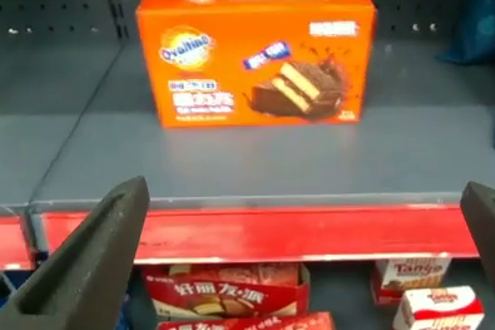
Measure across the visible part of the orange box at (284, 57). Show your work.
Physical size ≈ 17.9 cm
Opposite edges: (147, 61), (368, 55)
Apparent size = √((368 - 147)² + (61 - 55)²) = 221 px
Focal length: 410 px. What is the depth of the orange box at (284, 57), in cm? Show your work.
Depth = focal length × physical size / apparent size = 410 × 17.9 / 221 = 33.2 cm
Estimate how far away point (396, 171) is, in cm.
32.1
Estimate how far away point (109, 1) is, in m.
0.491
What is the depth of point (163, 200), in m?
0.301
